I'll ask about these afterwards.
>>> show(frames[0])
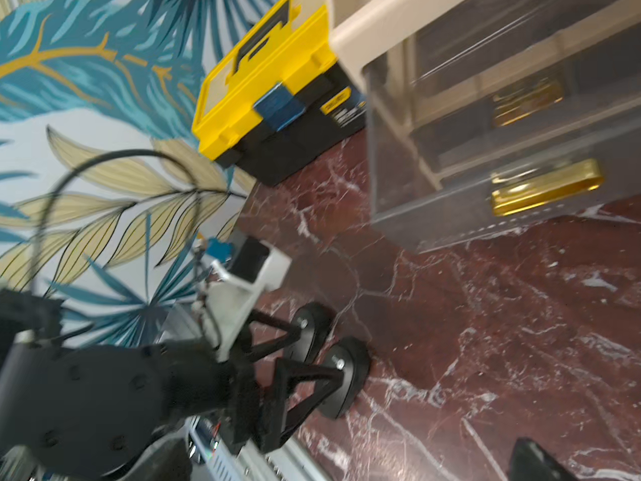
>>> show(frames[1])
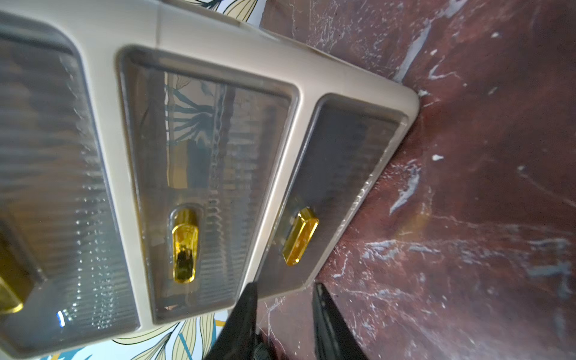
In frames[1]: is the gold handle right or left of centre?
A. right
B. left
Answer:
B
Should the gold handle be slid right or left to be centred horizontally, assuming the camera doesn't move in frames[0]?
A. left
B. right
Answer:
A
